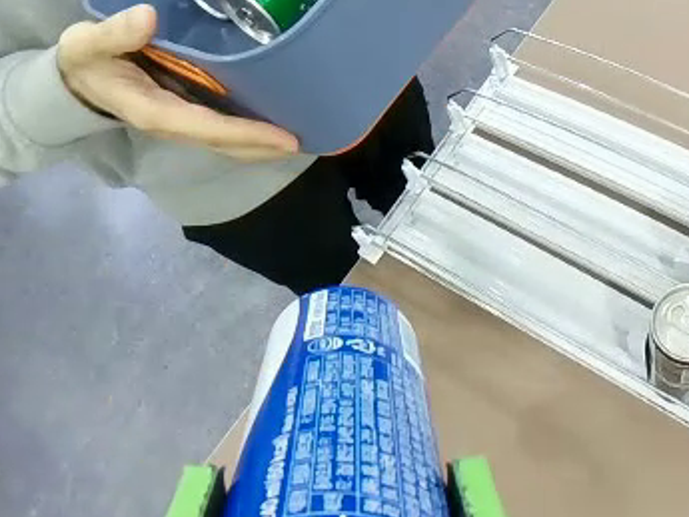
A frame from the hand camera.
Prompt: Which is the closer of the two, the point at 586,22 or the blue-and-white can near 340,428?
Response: blue-and-white can near 340,428

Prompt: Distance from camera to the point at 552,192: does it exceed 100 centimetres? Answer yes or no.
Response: no

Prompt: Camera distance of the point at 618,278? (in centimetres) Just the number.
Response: 56.0

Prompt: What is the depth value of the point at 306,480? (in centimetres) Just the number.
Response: 12.1

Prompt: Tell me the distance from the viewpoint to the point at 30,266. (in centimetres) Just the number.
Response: 208.9

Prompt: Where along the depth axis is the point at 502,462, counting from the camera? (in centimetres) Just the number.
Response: 53.9

